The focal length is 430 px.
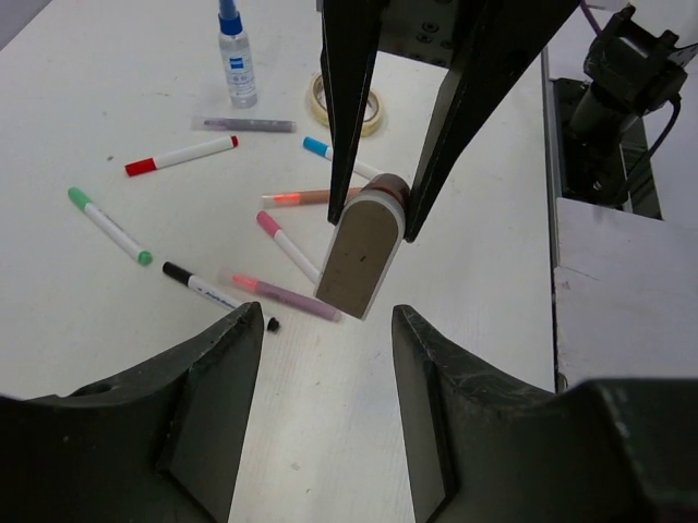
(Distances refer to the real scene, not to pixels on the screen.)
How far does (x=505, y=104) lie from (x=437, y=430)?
0.562 metres

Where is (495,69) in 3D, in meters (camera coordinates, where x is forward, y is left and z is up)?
(0.130, -0.047, 0.060)

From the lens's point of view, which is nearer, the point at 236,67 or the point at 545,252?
the point at 545,252

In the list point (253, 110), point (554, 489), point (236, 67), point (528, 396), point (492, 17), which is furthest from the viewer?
point (253, 110)

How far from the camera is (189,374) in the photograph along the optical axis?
86 millimetres

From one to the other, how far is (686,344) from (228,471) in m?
0.454

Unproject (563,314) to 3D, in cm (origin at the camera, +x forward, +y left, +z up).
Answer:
(40.1, -21.0, -4.6)

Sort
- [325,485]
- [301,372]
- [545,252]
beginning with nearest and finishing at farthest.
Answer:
[325,485], [301,372], [545,252]

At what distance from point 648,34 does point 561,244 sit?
204mm

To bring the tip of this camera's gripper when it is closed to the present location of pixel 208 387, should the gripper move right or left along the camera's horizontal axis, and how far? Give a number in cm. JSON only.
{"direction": "left", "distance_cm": 2.4}

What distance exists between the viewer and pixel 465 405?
0.063 meters

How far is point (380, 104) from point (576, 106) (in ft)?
0.837

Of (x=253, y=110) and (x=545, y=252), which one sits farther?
(x=253, y=110)

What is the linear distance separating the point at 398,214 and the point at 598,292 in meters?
0.342

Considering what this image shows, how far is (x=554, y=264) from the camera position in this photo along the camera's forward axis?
436 mm

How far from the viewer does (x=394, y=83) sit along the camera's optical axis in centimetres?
55.1

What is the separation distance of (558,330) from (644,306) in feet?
0.319

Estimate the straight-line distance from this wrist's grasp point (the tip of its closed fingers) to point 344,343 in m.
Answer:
0.234

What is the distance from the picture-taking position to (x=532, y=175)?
487 mm

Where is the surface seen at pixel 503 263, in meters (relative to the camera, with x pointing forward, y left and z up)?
(0.427, -0.162, 0.002)

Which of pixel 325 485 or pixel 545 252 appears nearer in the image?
pixel 325 485

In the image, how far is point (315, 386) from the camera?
1.174 feet

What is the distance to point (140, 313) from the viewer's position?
14.98 inches

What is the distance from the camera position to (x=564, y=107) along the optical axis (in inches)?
21.18

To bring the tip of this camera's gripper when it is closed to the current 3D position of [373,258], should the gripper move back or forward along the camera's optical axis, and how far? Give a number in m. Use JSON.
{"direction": "forward", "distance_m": 0.030}

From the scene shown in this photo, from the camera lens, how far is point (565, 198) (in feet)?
1.550

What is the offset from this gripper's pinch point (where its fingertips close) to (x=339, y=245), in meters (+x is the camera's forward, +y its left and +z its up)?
(0.032, -0.005, 0.025)
